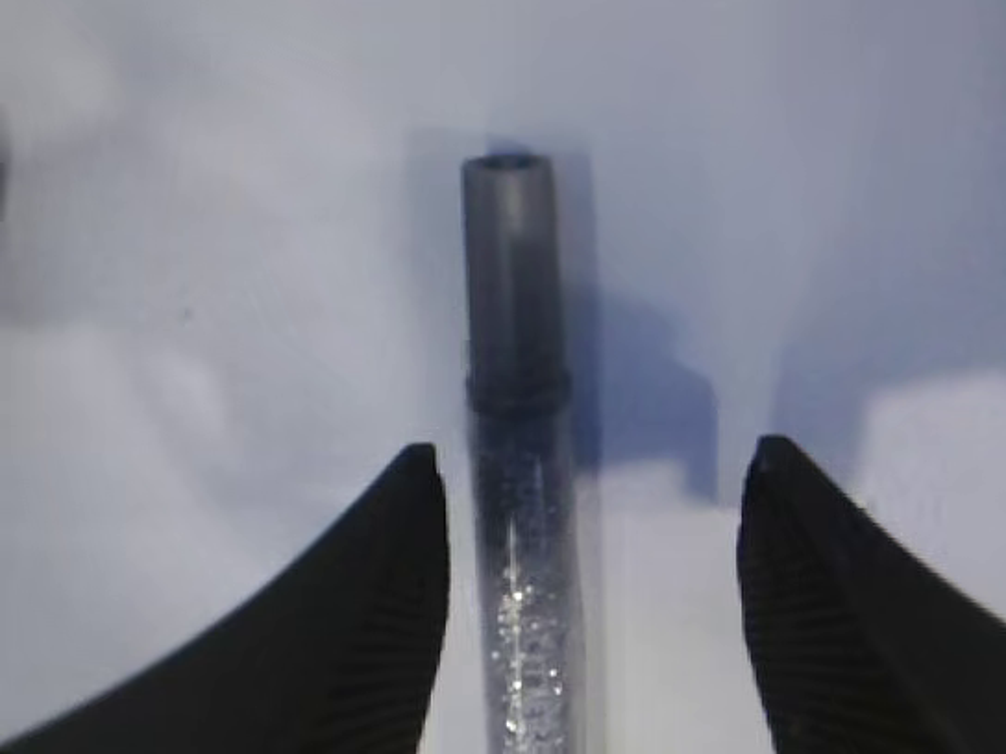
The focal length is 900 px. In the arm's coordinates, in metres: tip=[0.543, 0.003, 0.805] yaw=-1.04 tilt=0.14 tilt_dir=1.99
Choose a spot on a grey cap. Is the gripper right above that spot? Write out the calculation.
Grey cap: at (515, 283)
Where the gripper would land: (587, 458)
Error right in the picture ≈ -0.009 m
Error up in the picture ≈ 0.026 m
Picture right, in the arm's axes = (cos(yaw), sin(yaw)) = (cos(-1.04), sin(-1.04)) = (0.506, -0.862)
Picture up, in the arm's axes = (-sin(yaw), cos(yaw)) = (0.862, 0.506)
Move = error right · picture right + error up · picture up = -0.009 · (0.506, -0.862) + 0.026 · (0.862, 0.506) = (0.018, 0.021) m
Goal = tip + move = (0.543, 0.003) + (0.018, 0.021) = (0.561, 0.024) m
Length of the move = √(0.018² + 0.021²) = 0.028 m
Lined up (within 0.02 m)? 0.028 ≥ 0.02, so no
